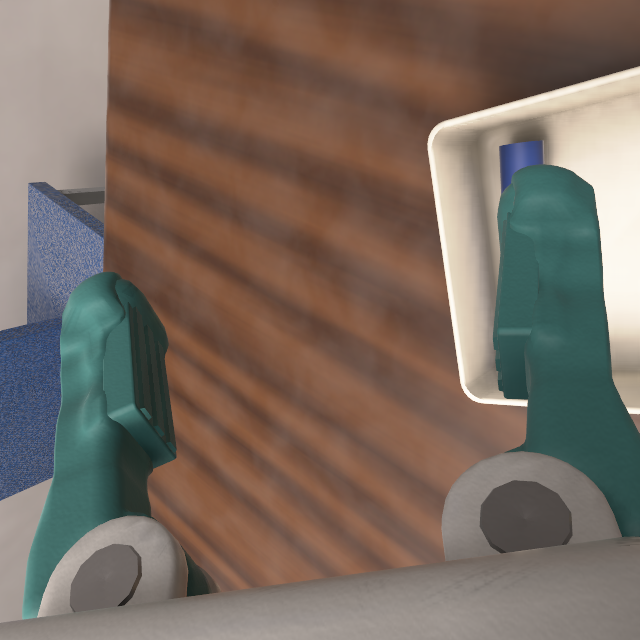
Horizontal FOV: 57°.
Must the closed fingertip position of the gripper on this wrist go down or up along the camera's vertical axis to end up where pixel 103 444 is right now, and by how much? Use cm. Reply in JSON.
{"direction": "down", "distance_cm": 3.2}

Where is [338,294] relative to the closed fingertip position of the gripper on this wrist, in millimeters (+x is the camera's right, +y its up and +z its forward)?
(13, 5, 264)

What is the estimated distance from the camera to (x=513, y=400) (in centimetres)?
26.5

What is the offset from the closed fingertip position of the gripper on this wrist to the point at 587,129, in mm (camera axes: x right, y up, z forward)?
(122, 75, 143)

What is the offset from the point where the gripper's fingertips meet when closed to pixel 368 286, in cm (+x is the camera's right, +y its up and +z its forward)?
(3.1, 0.9, 24.7)

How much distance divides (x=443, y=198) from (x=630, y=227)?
3.35 inches

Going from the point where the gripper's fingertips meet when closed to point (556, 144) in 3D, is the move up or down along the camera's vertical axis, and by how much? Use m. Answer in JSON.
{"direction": "up", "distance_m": 0.071}

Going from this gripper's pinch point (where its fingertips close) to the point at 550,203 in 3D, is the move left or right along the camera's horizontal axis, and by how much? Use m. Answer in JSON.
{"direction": "right", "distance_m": 0.039}

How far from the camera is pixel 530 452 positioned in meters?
0.068

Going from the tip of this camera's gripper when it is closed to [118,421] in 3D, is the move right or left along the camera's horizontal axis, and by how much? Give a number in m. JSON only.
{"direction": "left", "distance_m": 0.032}

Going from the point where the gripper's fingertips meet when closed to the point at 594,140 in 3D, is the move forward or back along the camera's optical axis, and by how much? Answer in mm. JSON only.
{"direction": "forward", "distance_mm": 143}

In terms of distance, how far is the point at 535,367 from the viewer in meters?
0.080

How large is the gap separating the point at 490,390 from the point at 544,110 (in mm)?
130

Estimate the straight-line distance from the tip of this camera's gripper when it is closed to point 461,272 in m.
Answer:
0.170

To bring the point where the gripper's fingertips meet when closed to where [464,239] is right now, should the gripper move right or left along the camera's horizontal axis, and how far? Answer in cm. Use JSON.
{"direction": "right", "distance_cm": 7.0}

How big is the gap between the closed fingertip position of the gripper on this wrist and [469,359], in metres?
0.178

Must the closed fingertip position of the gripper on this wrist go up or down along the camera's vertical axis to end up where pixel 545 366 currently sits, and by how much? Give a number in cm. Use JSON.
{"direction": "down", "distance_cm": 1.8}

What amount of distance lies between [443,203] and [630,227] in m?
0.085

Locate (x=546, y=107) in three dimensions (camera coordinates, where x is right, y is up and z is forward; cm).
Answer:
(9.6, 9.0, 24.7)

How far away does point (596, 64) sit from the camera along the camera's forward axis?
0.856ft
